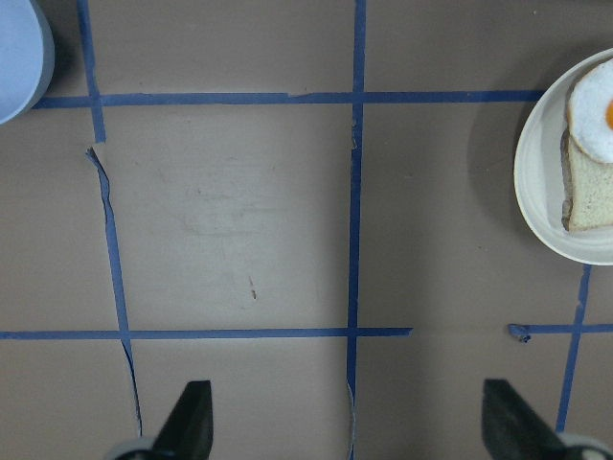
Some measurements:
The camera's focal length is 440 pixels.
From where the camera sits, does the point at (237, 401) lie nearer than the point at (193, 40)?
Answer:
Nope
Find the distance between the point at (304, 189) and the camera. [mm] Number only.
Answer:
427
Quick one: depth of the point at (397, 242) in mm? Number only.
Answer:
443
